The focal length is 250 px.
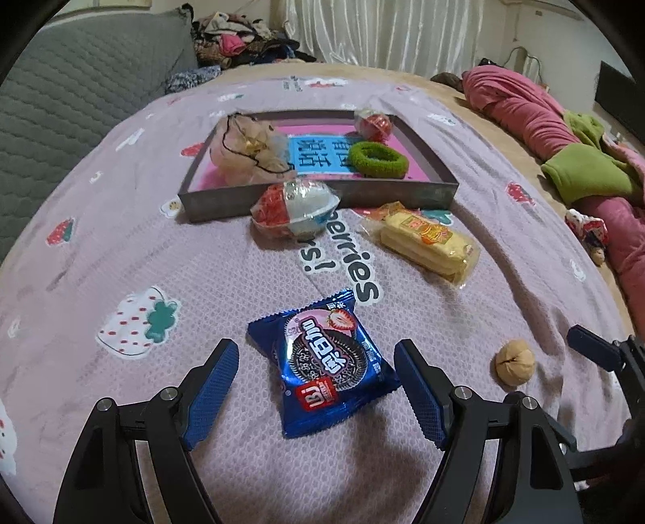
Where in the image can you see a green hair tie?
(378, 159)

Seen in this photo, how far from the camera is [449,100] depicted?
70.4 cm

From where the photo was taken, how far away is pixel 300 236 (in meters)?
0.21

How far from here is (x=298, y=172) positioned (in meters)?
0.28

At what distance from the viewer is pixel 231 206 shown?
0.23 metres

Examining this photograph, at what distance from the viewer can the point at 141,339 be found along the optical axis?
0.476 feet

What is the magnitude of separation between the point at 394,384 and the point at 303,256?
4.81 inches

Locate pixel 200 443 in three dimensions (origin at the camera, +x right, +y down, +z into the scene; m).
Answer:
(-0.069, 0.097, 0.109)

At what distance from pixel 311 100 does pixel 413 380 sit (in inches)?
22.02

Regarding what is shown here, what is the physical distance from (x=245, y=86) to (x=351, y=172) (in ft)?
1.96

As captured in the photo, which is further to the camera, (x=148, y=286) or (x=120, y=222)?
(x=120, y=222)

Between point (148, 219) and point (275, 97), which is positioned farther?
point (275, 97)

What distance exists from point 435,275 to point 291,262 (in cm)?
11.7

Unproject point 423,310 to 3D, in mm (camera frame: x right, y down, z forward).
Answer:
(76, 25, 168)

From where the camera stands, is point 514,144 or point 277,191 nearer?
point 277,191

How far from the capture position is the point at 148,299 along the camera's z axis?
0.545 feet

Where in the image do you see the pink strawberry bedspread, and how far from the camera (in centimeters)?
(121, 242), 20.3 centimeters

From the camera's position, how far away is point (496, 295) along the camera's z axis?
0.18m

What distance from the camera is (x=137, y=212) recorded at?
0.765ft
